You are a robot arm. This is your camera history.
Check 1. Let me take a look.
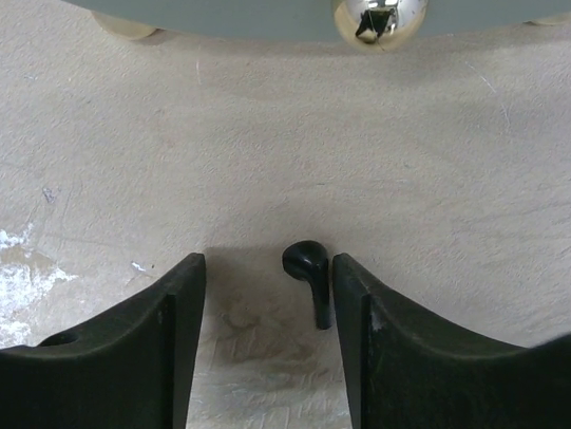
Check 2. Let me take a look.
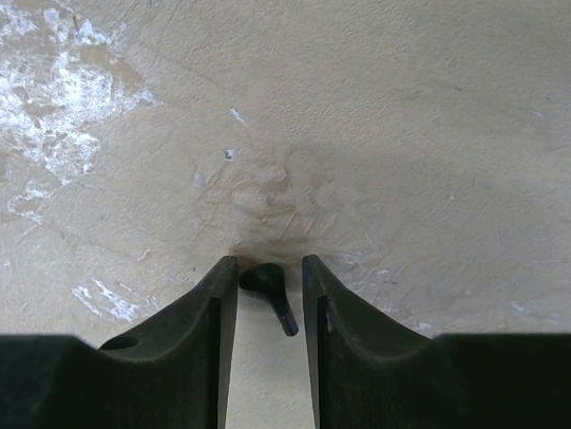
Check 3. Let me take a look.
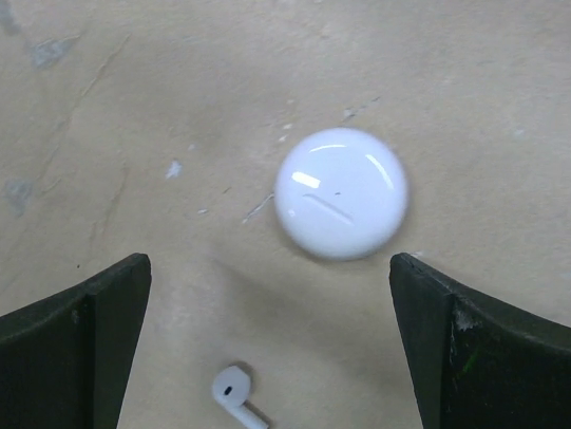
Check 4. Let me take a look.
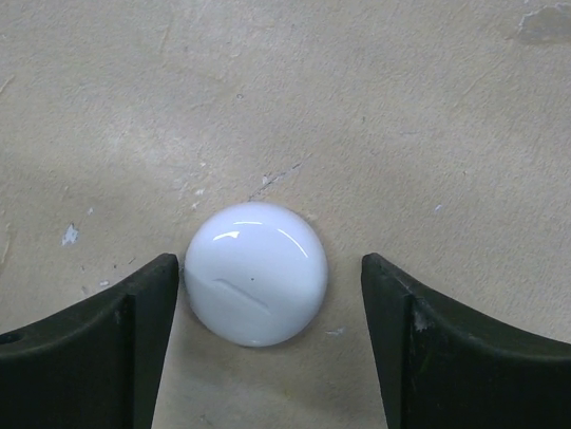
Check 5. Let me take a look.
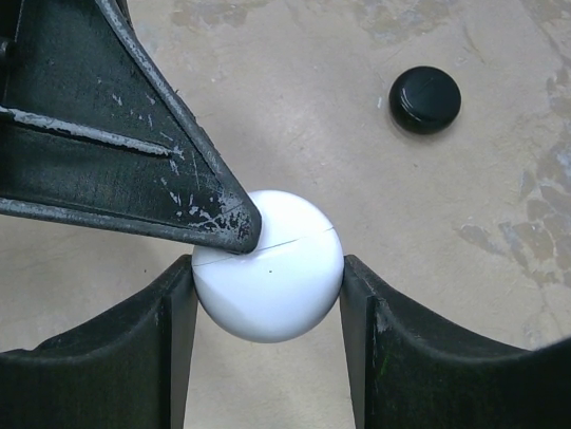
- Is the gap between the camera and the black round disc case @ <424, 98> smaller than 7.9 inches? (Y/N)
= N
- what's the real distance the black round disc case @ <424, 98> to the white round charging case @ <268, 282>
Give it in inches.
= 8.4
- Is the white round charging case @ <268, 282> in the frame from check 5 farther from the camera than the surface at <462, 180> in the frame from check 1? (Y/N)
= N
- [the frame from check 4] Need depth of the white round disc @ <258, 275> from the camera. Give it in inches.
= 5.4
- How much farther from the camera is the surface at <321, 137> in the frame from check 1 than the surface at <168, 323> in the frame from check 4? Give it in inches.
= 0.9
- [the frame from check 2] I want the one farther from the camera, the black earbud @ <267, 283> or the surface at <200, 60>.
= black earbud @ <267, 283>
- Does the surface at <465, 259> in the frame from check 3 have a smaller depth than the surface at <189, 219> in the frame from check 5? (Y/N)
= N
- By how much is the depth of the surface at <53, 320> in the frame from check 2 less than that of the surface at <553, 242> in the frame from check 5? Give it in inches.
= 5.1
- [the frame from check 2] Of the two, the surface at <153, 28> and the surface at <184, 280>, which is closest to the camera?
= surface at <153, 28>
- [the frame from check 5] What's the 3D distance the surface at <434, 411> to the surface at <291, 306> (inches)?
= 2.6
